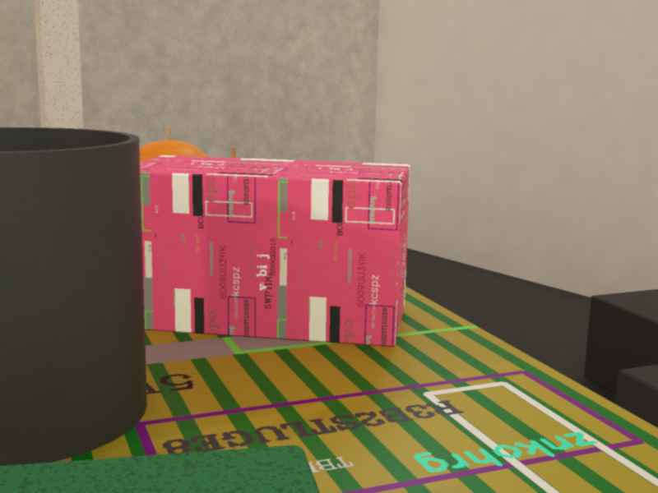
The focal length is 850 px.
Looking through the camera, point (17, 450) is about 259 mm away.
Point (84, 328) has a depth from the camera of 263 mm.
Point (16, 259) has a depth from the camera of 247 mm.
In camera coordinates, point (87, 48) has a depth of 3395 mm.
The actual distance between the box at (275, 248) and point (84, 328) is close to 125 mm.
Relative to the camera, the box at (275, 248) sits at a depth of 374 mm.
